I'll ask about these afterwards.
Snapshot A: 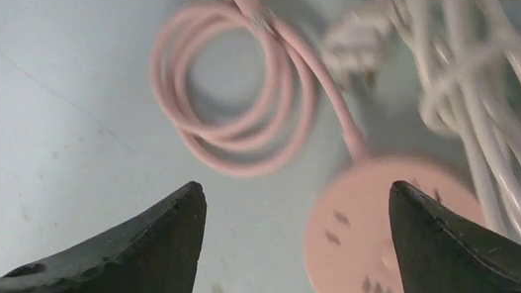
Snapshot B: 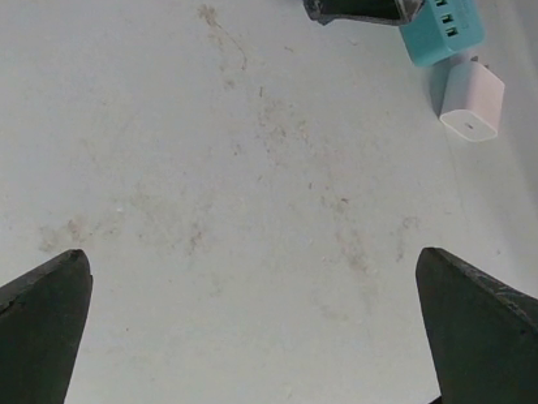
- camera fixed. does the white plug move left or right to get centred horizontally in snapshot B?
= left
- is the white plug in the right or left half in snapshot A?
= right
